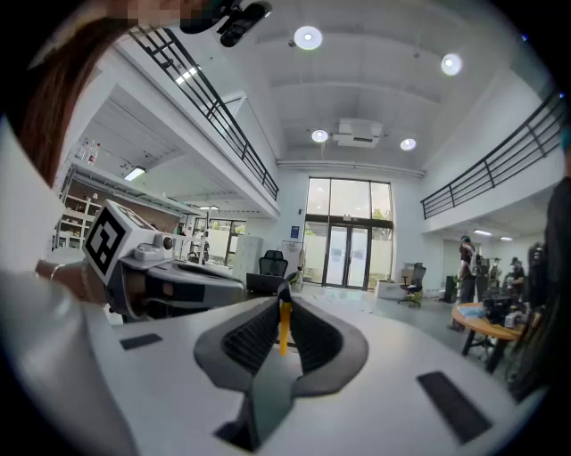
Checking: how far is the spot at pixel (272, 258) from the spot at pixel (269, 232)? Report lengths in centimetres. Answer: About 268 centimeters.
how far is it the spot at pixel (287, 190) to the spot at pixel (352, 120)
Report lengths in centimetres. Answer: About 321 centimeters apart.
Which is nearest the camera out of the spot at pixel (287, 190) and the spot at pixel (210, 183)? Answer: The spot at pixel (210, 183) is nearer.
